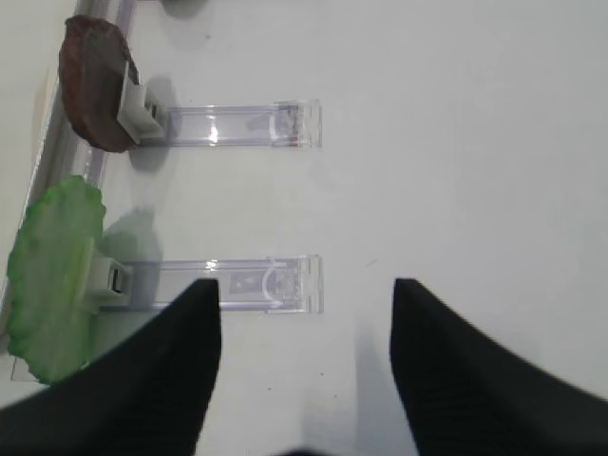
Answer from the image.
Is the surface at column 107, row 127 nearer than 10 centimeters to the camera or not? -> nope
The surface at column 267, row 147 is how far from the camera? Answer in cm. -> around 35.4 centimeters
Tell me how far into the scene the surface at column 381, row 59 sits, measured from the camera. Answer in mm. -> around 378 millimeters
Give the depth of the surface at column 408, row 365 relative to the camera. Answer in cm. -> around 10.6 centimeters
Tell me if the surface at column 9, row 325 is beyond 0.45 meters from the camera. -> nope
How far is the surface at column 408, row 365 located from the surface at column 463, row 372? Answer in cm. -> around 3.2 centimeters
